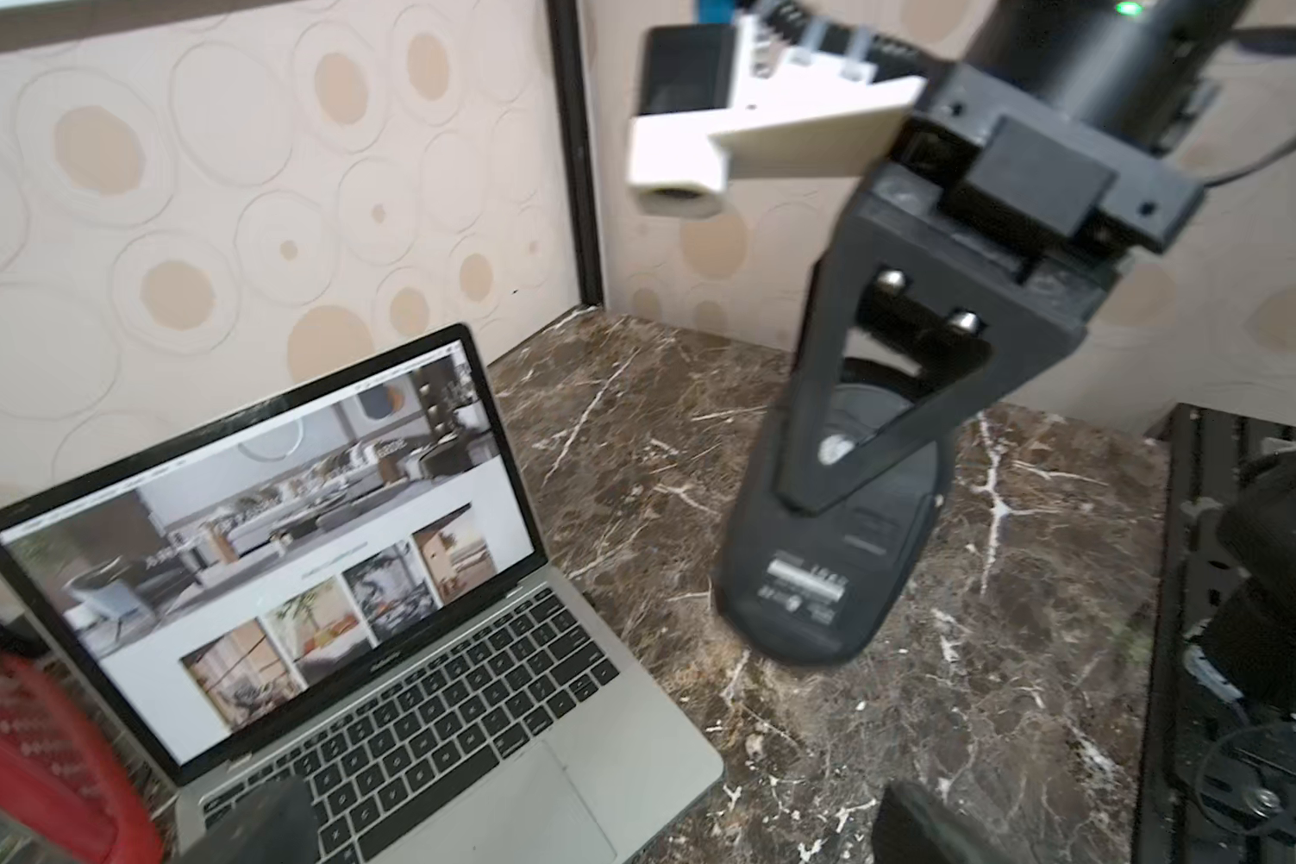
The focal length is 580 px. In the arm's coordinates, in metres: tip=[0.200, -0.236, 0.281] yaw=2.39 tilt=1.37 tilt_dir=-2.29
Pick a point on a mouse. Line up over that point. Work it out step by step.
Mouse: at (817, 576)
Spot straight below the gripper: below the image
Offset right in the image ~ 0.066 m
Offset up in the image ~ 0.081 m
Image right, in the arm's axes = (cos(yaw), sin(yaw)) = (cos(2.39), sin(2.39)) = (-0.731, 0.683)
Image up, in the arm's axes = (-sin(yaw), cos(yaw)) = (-0.683, -0.731)
Move = offset right * image right + offset up * image up = 0.066 * (-0.731, 0.683) + 0.081 * (-0.683, -0.731) = (-0.104, -0.014) m
Goal = tip + move = (0.200, -0.236) + (-0.104, -0.014) = (0.096, -0.250) m
Distance to move = sqrt((-0.104)**2 + (-0.014)**2) = 0.105 m
Lined up before moving (within 0.02 m)? 0.105 >= 0.02, so no
